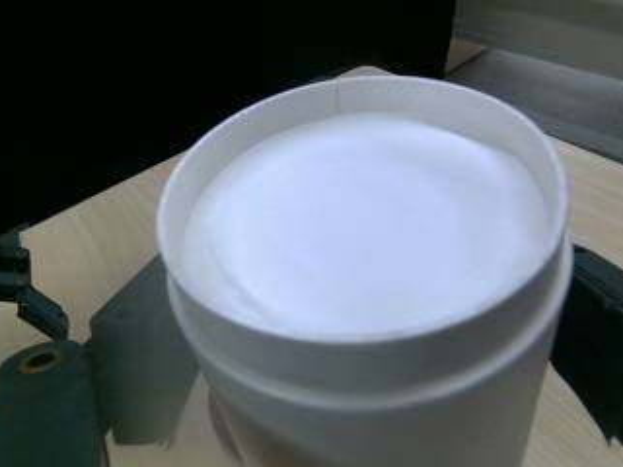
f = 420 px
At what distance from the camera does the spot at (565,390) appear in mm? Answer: 270 mm
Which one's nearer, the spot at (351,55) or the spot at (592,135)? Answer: the spot at (351,55)
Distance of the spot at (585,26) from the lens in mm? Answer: 1280 mm
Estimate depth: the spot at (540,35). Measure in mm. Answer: 1402 mm
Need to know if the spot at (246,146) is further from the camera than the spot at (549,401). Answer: no
